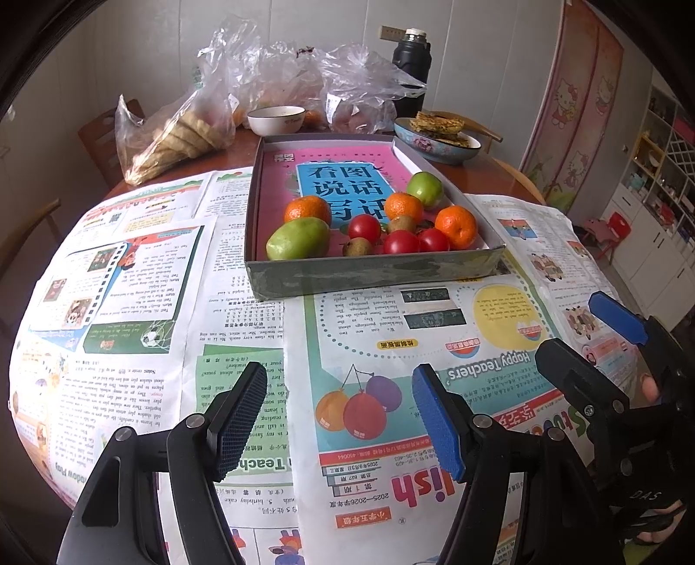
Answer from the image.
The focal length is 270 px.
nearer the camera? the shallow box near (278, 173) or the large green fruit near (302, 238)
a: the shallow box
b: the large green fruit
b
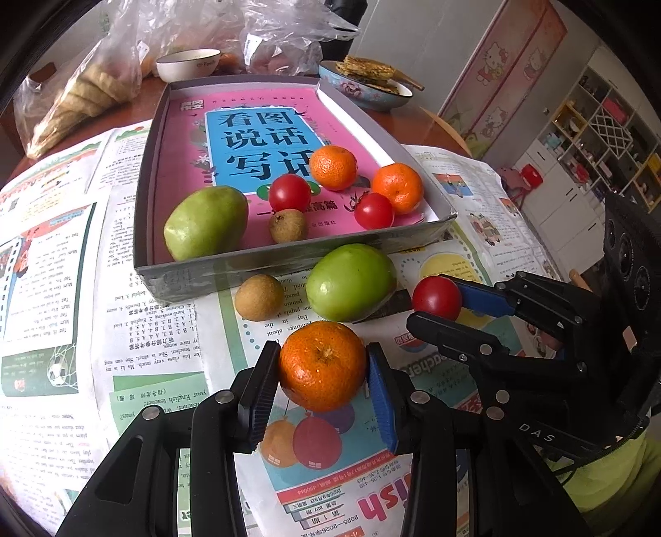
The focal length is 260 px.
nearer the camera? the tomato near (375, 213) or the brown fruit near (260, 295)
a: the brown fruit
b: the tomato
a
